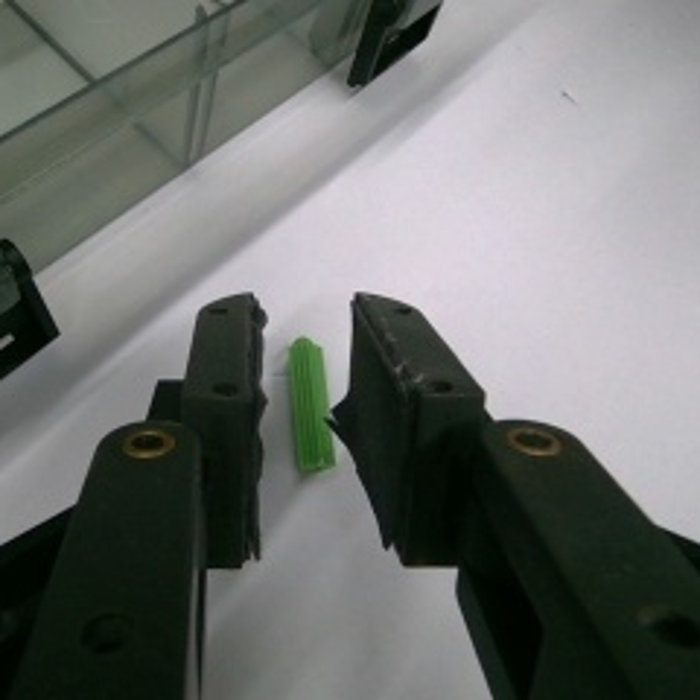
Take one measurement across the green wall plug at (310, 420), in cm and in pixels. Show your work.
Actual size ≈ 2.6 cm
Edge pixels: (302, 336), (316, 469)
Apparent size = sqrt((316 - 302)^2 + (469 - 336)^2) = 134 px
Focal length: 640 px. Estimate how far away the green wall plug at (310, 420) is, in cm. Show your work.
Depth = focal length * actual size / apparent size = 640 * 2.6 / 134 = 12.4 cm
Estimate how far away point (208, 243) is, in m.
0.133
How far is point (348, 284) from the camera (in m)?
0.136
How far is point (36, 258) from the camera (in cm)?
11.6
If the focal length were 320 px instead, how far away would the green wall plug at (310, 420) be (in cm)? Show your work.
Depth = focal length * actual size / apparent size = 320 * 2.6 / 134 = 6.2 cm
